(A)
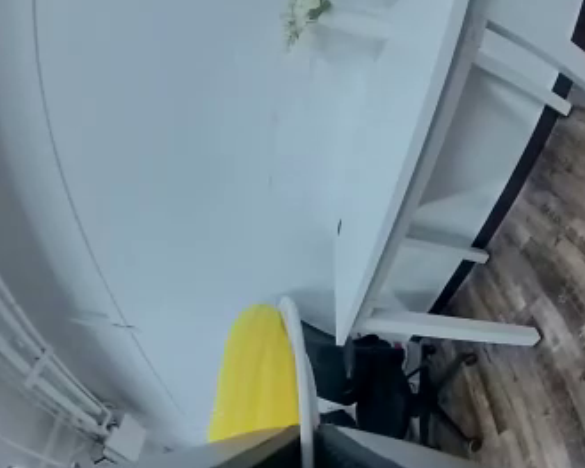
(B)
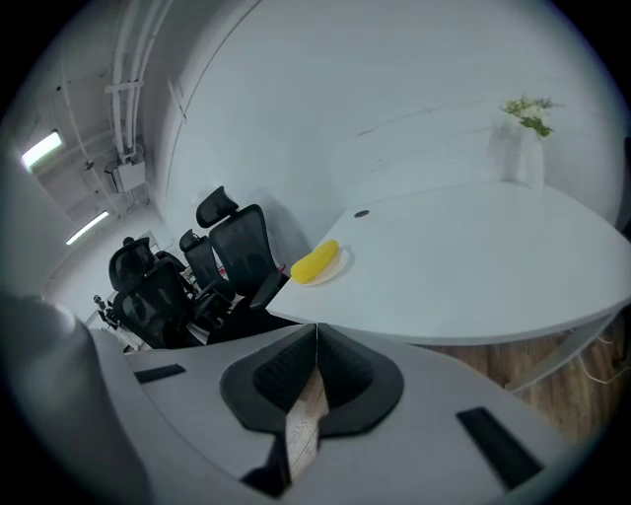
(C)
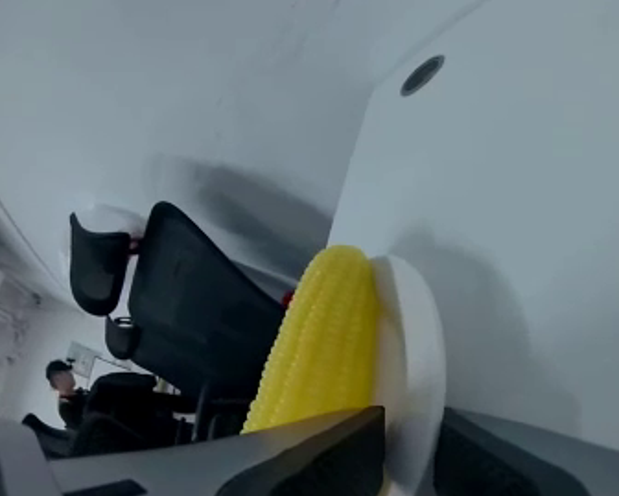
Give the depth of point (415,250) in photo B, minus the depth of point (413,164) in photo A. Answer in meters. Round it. -0.17
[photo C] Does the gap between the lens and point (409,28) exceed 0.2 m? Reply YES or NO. YES
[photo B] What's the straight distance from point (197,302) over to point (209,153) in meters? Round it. 1.25
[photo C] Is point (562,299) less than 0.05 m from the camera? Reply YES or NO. NO
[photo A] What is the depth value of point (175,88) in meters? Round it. 1.01
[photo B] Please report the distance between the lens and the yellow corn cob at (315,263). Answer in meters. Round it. 0.36
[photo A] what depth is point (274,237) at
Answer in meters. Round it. 1.35
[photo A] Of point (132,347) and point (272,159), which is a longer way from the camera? point (132,347)
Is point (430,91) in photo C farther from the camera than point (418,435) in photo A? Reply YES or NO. NO
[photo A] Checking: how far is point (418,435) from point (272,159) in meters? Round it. 1.65
